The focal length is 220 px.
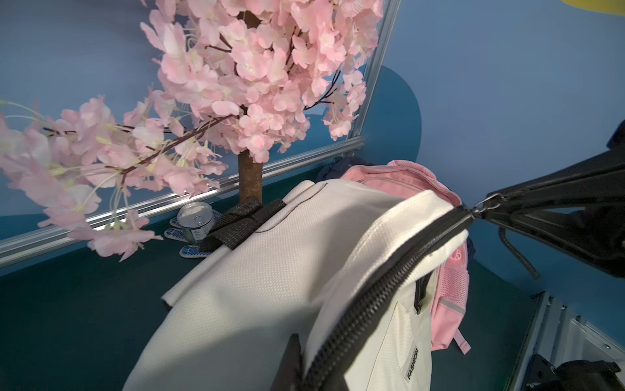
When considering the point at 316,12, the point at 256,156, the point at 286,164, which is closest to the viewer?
the point at 316,12

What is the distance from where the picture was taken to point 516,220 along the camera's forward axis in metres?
0.140

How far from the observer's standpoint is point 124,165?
18.6 cm

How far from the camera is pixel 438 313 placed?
0.442m

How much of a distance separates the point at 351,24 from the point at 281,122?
14.4 centimetres

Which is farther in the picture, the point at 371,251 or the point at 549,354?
the point at 549,354

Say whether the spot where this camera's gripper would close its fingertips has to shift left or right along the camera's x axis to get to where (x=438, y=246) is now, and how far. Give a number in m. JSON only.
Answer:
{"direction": "right", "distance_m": 0.058}

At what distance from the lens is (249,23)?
241 millimetres

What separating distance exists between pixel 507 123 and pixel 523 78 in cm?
8.7

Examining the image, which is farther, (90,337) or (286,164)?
(286,164)

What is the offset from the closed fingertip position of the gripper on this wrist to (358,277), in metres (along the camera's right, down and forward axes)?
(0.018, -0.025, -0.013)

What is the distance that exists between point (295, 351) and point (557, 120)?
680 mm

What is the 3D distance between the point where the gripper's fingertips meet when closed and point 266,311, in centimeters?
2.2

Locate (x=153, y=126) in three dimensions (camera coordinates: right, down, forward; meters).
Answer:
(-0.152, -0.073, 0.213)

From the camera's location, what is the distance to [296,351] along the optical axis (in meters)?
0.080

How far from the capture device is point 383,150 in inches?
29.97

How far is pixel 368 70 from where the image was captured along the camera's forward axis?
0.684 metres

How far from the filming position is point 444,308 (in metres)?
0.443

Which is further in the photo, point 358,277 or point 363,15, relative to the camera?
point 363,15

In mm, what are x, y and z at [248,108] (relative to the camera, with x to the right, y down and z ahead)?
(-76, -115, 276)

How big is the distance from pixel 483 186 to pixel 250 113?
0.626m

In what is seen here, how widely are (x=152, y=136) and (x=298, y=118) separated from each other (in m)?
0.213

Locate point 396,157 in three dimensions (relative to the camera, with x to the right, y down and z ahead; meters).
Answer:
(0.293, -0.152, 0.737)

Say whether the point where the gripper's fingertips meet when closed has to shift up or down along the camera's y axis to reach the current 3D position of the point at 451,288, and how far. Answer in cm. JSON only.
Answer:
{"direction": "down", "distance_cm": 11.4}

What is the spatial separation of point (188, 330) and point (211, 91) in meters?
0.185

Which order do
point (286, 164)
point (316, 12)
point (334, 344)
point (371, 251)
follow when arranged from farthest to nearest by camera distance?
point (286, 164) → point (316, 12) → point (371, 251) → point (334, 344)

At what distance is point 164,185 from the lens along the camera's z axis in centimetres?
22.5
